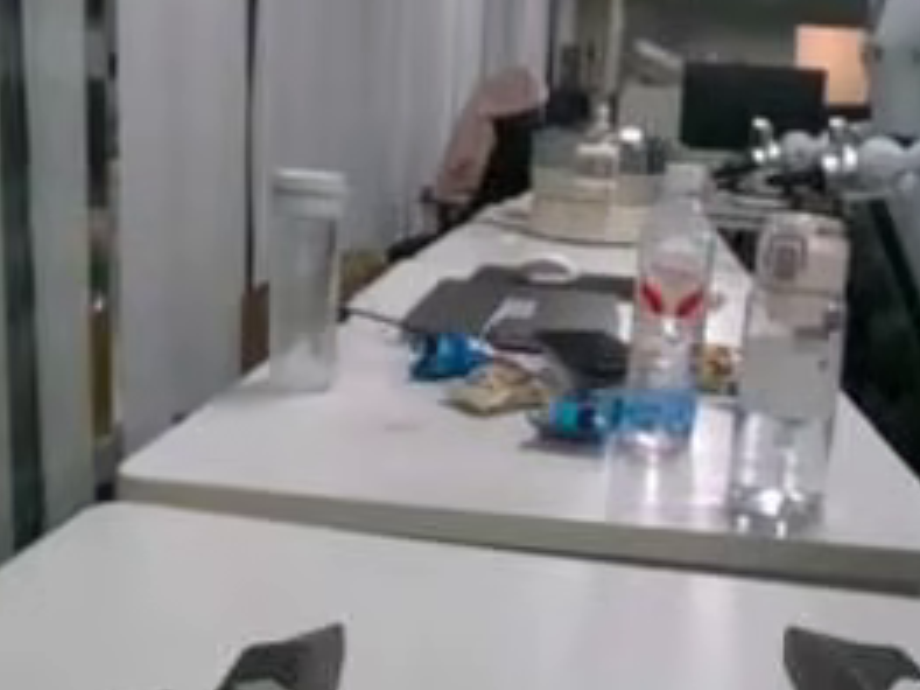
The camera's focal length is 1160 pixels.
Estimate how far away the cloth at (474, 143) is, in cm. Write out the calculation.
Physical size ≈ 69.7 cm
Opposite edges: (435, 199), (527, 70)
Apparent size = √((527 - 435)² + (199 - 70)²) = 158 px
Depth = focal length · physical size / apparent size = 1160 · 69.7 / 158 = 511.7 cm
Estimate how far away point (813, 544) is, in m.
0.76
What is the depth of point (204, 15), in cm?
283.6
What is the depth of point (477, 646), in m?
0.58
